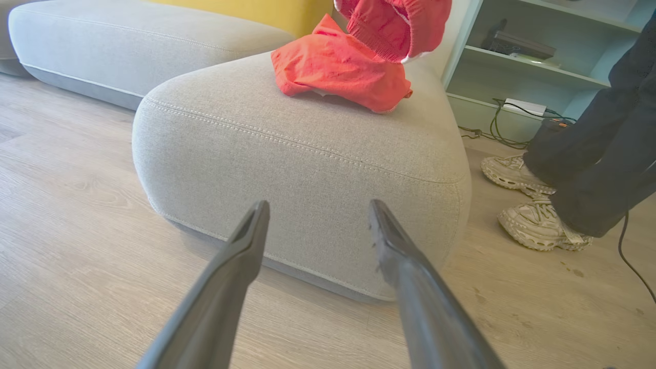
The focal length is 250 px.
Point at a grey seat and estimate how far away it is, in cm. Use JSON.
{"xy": [307, 154], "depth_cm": 34.0}
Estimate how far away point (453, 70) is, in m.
1.349
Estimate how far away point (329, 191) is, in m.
0.343
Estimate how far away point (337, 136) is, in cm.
34.4
